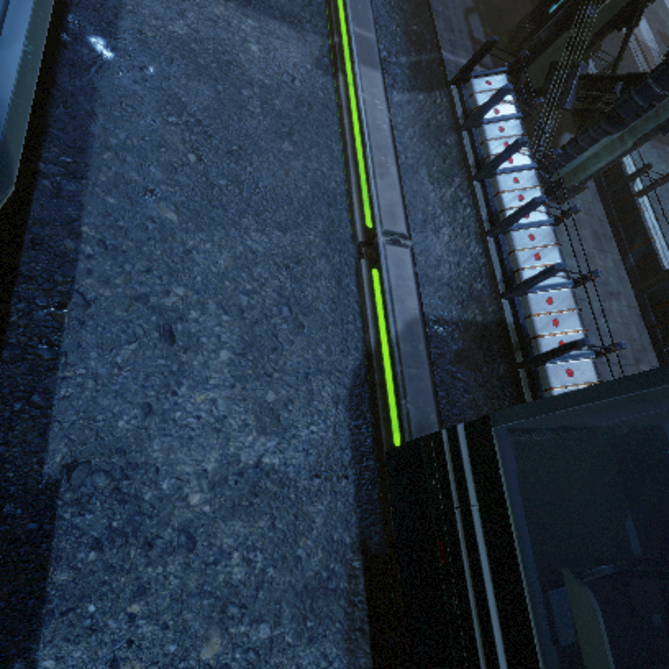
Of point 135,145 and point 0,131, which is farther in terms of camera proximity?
point 135,145

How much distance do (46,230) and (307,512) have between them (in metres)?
4.92

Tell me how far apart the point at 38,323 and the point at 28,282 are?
0.54m

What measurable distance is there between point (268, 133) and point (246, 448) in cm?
532

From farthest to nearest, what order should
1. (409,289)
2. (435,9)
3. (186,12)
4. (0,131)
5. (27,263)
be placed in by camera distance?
(435,9)
(186,12)
(409,289)
(27,263)
(0,131)

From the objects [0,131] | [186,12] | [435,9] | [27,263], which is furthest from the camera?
[435,9]

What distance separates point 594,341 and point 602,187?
13.7ft

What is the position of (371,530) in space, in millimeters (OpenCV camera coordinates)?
(530, 2607, 7507)

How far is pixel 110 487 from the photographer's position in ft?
20.6

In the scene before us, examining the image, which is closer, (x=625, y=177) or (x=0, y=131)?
(x=0, y=131)

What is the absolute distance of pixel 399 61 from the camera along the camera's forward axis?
10893mm

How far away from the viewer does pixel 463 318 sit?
8.92 m

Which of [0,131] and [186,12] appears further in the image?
[186,12]

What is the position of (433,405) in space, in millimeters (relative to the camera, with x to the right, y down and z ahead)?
(1465, 994, 7750)

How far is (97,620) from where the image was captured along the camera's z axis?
587 centimetres

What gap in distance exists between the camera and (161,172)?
306 inches

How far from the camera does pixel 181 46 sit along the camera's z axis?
8.71m

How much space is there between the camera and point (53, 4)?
25.8 ft

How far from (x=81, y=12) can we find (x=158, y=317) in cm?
525

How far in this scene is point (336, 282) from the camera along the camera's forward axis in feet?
28.2

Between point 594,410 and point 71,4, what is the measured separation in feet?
30.7

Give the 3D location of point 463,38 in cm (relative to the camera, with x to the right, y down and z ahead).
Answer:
(294, -676, 1106)

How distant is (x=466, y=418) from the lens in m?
8.45
